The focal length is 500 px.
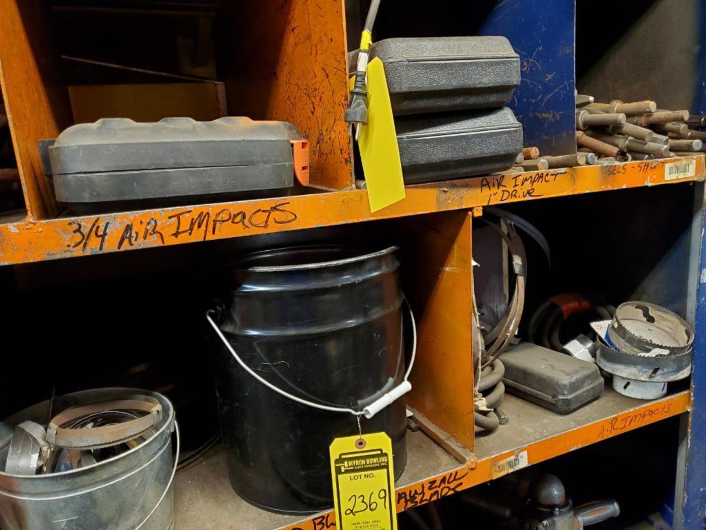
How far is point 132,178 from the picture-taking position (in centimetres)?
58

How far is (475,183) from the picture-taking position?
2.50 feet

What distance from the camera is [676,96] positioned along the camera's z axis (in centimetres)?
108

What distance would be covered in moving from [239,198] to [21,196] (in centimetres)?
53

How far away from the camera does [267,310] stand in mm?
700

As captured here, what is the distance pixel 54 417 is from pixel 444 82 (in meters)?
0.74

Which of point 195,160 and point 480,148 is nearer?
point 195,160

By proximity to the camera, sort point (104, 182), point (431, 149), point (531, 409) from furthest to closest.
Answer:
point (531, 409) → point (431, 149) → point (104, 182)

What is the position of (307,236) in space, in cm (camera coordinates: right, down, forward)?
(-9, -5, 95)

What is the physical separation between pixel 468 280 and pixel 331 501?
405mm

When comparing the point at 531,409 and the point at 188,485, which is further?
the point at 531,409

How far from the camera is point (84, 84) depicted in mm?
1269

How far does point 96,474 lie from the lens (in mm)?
630

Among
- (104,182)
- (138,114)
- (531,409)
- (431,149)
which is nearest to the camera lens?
(104,182)

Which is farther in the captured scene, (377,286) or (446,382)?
(446,382)

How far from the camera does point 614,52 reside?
121 centimetres

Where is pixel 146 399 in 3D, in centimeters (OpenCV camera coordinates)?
(-33, 21, 79)

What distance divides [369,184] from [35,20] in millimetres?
602

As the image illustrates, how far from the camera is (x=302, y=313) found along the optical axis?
70cm

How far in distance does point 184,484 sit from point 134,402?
182mm

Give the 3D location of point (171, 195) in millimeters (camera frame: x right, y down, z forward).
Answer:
(-216, -83, 598)

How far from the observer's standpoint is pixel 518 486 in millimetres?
1247

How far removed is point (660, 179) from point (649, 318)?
0.33m
